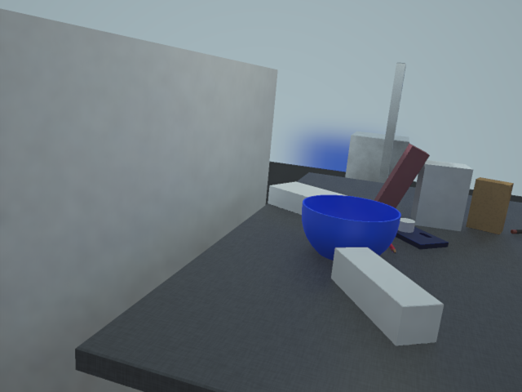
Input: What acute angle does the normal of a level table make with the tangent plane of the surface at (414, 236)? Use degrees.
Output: 89 degrees
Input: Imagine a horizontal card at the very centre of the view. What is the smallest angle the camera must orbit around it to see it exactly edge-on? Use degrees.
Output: 14 degrees
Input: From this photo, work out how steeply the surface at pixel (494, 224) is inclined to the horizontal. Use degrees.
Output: 90 degrees
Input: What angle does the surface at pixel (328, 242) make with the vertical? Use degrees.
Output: 21 degrees
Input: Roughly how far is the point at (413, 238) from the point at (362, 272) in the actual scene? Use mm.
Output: 346 millimetres
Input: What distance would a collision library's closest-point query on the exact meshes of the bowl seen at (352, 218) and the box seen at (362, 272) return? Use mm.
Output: 22 millimetres
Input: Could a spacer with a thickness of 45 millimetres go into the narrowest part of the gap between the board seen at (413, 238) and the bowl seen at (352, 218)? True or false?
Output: true
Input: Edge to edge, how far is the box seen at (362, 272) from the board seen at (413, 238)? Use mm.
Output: 219 millimetres
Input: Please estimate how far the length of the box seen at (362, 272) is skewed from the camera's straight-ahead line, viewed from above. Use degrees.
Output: 17 degrees
